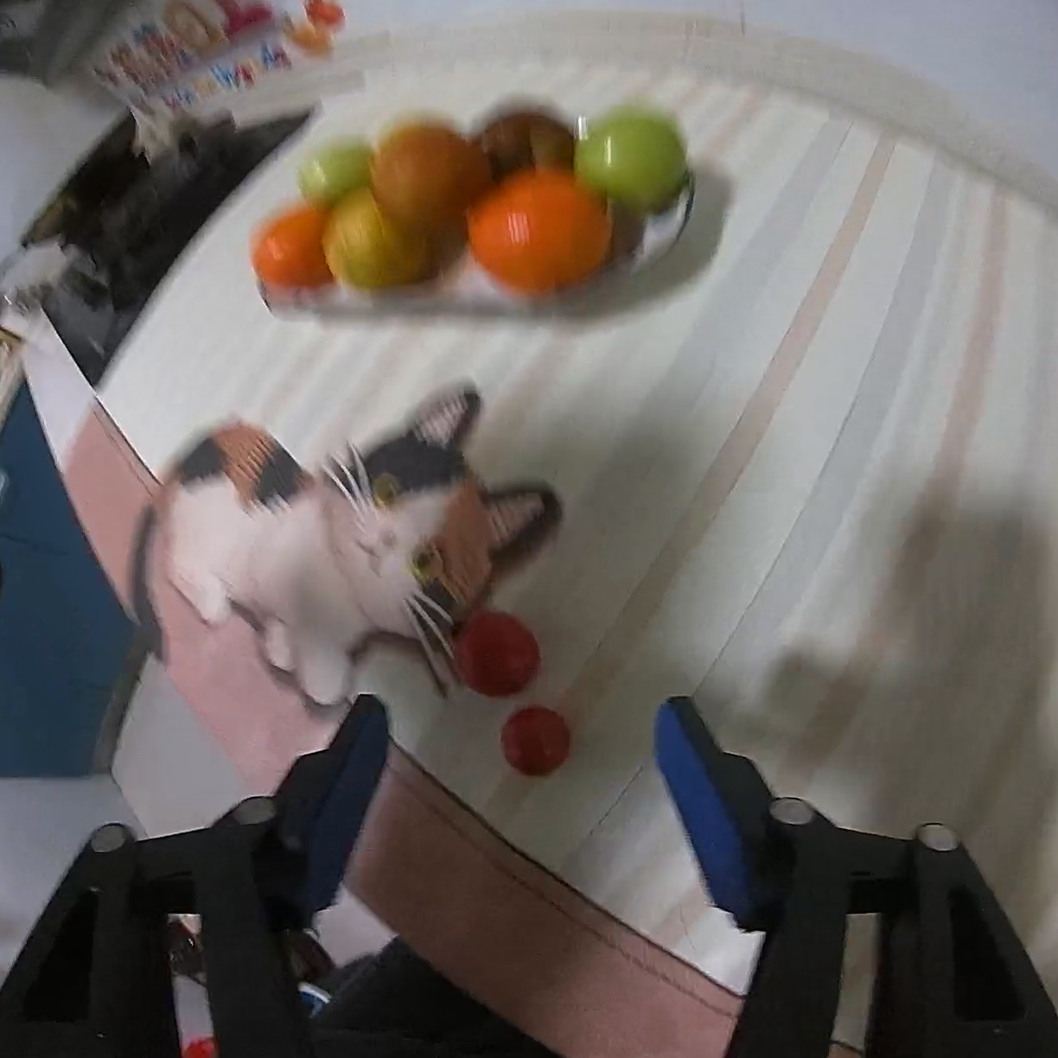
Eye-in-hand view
**Measuring in pixels up from the bottom edge of the photo, is the small round red fruit at (x=536, y=739) at a lesser height than the green apple at (x=633, y=158)?**
yes

**Calling sorted(objects, key=lambda o: o.y) on pixel coordinates with y pointing down, which is last, the small round red fruit at (x=536, y=739) or the green apple at (x=633, y=158)?**
the small round red fruit

